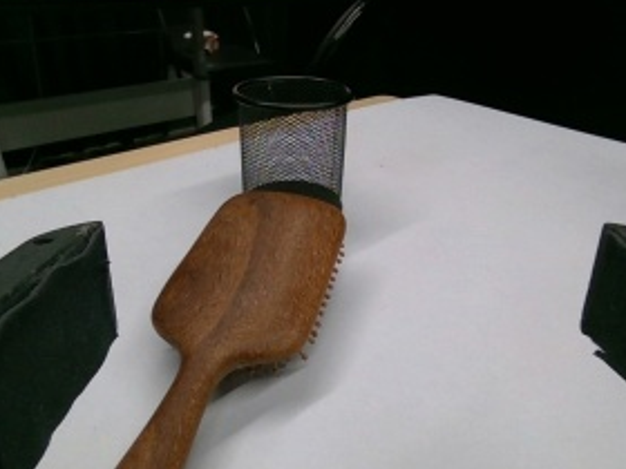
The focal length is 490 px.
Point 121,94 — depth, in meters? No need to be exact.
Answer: 1.72 meters
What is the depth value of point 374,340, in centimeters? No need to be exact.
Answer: 27 centimeters
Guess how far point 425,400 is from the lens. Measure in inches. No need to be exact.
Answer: 9 inches
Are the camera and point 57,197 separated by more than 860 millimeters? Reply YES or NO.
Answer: NO
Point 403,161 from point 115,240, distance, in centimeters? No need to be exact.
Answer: 29 centimeters
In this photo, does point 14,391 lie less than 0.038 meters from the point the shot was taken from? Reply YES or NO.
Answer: NO
